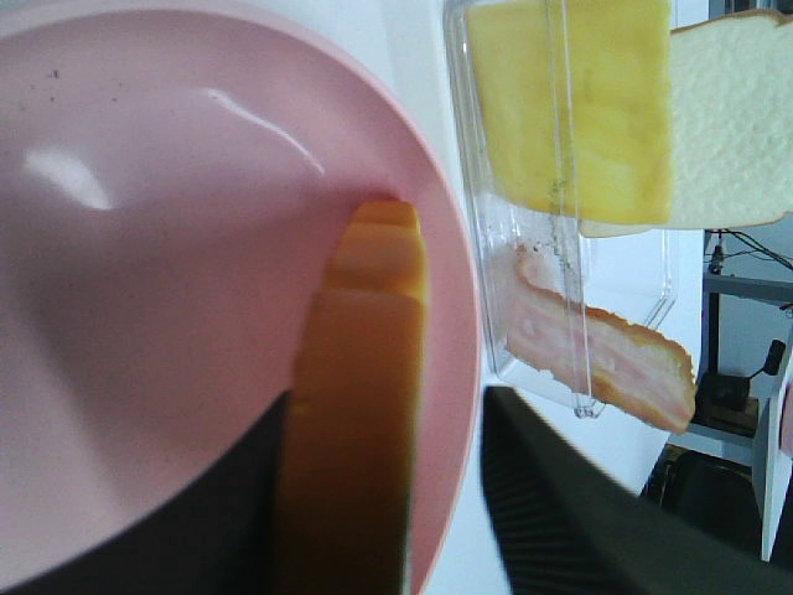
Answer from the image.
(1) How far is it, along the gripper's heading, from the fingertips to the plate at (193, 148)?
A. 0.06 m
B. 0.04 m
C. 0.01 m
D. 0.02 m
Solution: A
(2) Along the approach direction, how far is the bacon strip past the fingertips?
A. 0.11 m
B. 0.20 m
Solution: A
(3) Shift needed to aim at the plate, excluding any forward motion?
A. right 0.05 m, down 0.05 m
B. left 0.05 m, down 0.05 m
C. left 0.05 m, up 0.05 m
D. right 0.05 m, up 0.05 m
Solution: C
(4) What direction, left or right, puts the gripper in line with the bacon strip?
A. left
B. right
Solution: B
